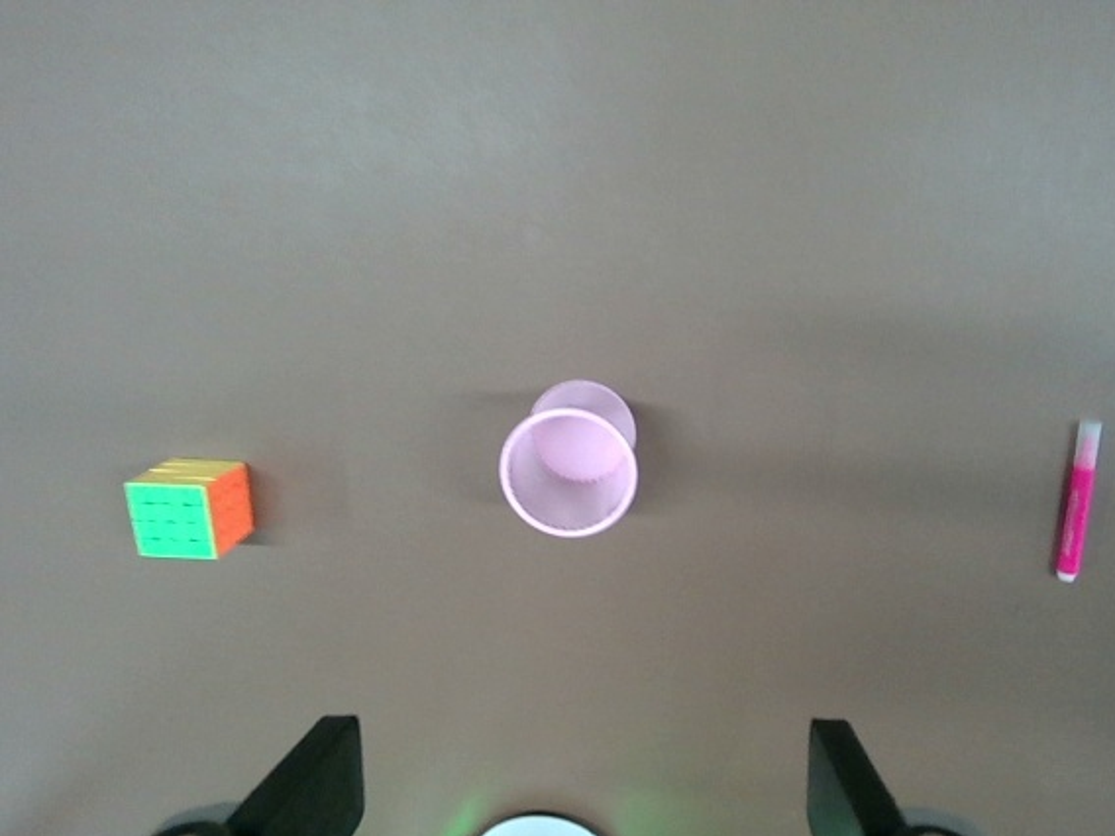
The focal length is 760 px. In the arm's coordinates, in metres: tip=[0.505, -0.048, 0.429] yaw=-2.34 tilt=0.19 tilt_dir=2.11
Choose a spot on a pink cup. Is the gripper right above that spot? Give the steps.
Pink cup: at (570, 462)
Where the gripper would land: (647, 407)
Gap right in the image ≈ -0.061 m
Gap up in the image ≈ -0.041 m
Image right, in the arm's axes = (cos(yaw), sin(yaw)) = (cos(-2.34), sin(-2.34)) = (-0.696, -0.718)
Image up, in the arm's axes = (-sin(yaw), cos(yaw)) = (0.718, -0.696)
Move = gap right · image right + gap up · image up = -0.061 · (-0.696, -0.718) + (-0.041) · (0.718, -0.696) = (0.013, 0.072) m
Target = tip + move = (0.505, -0.048) + (0.013, 0.072) = (0.518, 0.024) m
Distance to move = √(0.013² + 0.072²) = 0.073 m
Lined up (within 0.02 m)? 0.073 ≥ 0.02, so no
